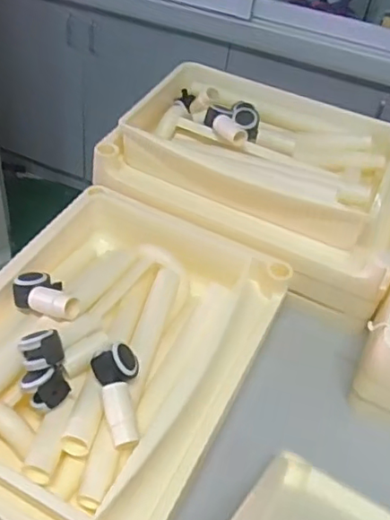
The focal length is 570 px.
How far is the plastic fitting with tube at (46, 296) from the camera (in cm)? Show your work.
Edges: (12, 285), (79, 305)
Real size ≈ 8.1 cm
Size in the image = √((79 − 12)² + (305 − 285)²) = 70 px
Distance = focal length × real size ÷ size in the image = 570 × 8.1 ÷ 70 = 66.0 cm
